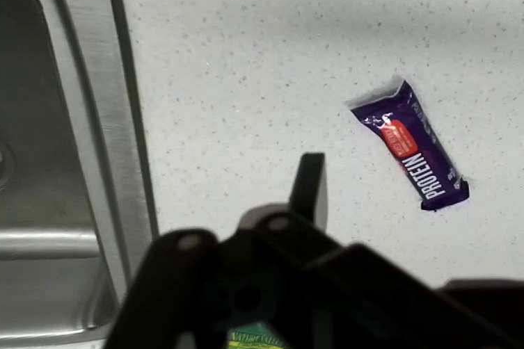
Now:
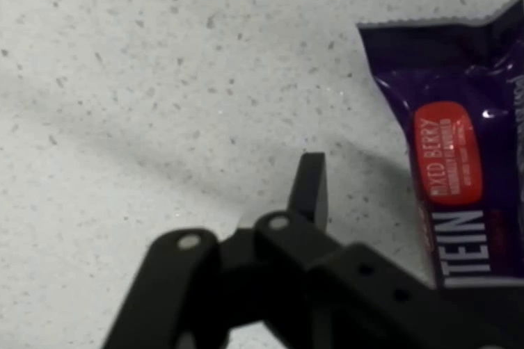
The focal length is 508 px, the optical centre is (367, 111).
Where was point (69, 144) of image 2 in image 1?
[235, 193]
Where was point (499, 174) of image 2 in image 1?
[421, 138]
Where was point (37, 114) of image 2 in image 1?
[217, 186]
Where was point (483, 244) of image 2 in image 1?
[426, 164]
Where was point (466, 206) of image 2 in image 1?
[413, 153]
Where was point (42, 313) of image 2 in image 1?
hidden
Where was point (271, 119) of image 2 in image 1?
[322, 149]
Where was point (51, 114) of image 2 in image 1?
[224, 184]
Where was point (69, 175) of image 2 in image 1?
[237, 206]
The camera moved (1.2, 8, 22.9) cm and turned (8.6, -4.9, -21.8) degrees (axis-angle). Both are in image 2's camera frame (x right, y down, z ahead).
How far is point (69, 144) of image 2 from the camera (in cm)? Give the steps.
Match in image 1: (235, 193)
Lens distortion: small
Corrected for the turn = (235, 193) rotated by (-8.6, 4.9, 21.8) degrees = (241, 221)
Disparity in x = 241 − 69 = 172 px
Pixels from centre = 241 − 367 = -126 px
Depth = (focal length × move right − pixels from centre × move ahead) ÷ disparity = (508 × 1.2 − (-126) × 22.9) ÷ 172 = (609.6 − (-2885.4)) ÷ 172 = 3495 ÷ 172 = 20.3 cm
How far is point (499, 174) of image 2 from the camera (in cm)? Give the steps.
Match in image 1: (421, 138)
Lens distortion: small
Corrected for the turn = (421, 138) rotated by (-8.6, 4.9, 21.8) degrees = (437, 242)
Disparity in y = 242 − 174 = 68 px
Pixels from centre = 242 − 111 = 131 px
Depth = (focal length × move down − pixels from centre × move ahead) ÷ disparity = (508 × 8 − 131 × 22.9) ÷ 68 = (4064 − 2999.9) ÷ 68 = 1064.1 ÷ 68 = 15.6 cm
